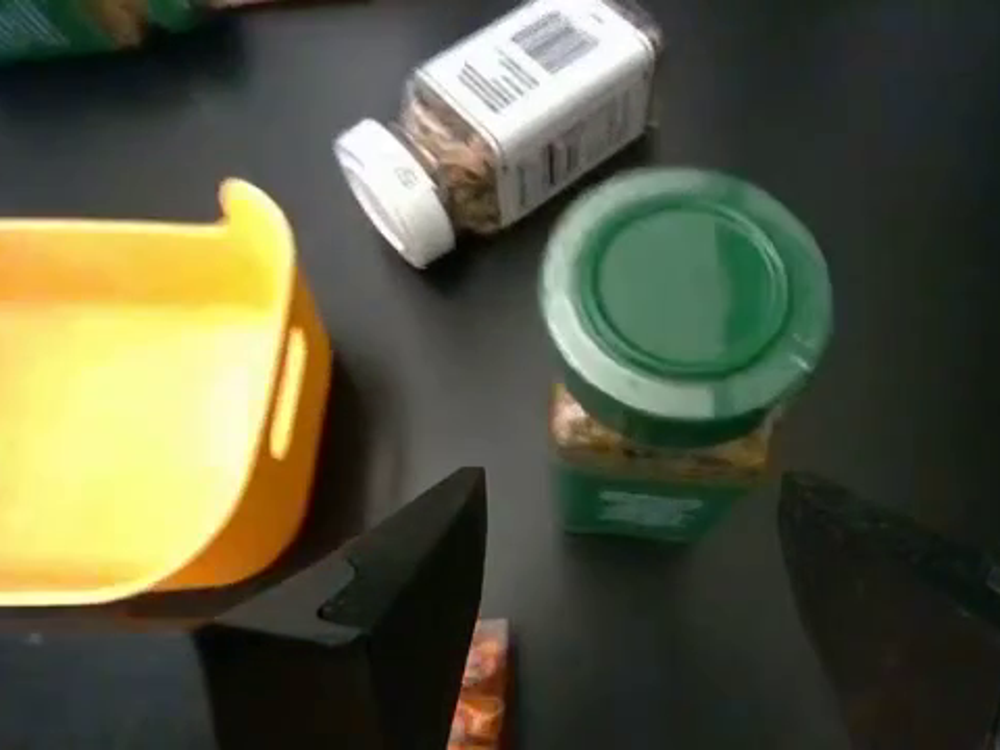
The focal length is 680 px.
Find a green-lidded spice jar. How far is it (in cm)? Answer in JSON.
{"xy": [684, 284], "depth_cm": 10.3}
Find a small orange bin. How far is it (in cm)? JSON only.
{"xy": [105, 346], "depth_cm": 21.7}
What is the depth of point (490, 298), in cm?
22.5
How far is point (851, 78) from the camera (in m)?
0.259
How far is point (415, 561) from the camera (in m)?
0.073
